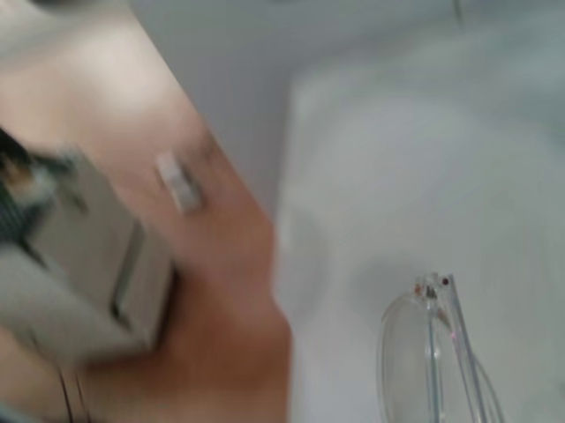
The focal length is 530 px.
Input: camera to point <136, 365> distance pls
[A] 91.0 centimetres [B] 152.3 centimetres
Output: B
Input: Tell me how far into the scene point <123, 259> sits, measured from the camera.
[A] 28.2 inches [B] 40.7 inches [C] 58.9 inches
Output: C
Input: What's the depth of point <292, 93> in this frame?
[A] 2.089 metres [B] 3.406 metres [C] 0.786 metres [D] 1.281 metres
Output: C
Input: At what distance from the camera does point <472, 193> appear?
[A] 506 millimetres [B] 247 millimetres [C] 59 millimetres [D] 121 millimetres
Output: A
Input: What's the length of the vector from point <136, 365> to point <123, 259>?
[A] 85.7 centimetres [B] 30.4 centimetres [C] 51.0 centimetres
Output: B
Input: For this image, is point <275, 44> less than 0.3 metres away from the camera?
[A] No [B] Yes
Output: A
